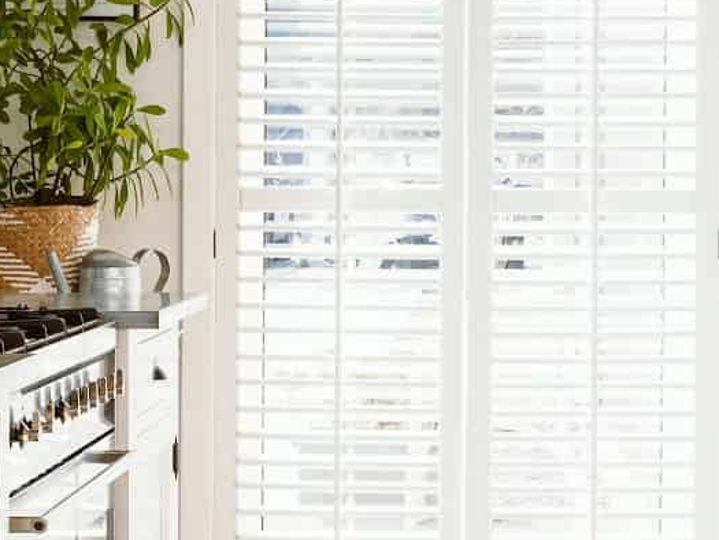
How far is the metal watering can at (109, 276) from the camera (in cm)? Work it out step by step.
Edges: (49, 275), (171, 273)
Actual size ≈ 21.0 cm
Apparent size = sqrt((171 - 49)^2 + (275 - 273)^2) = 122 px
Focal length ≈ 1860 px
Depth = focal length * actual size / apparent size = 1860 * 21.0 / 122 = 320.2 cm
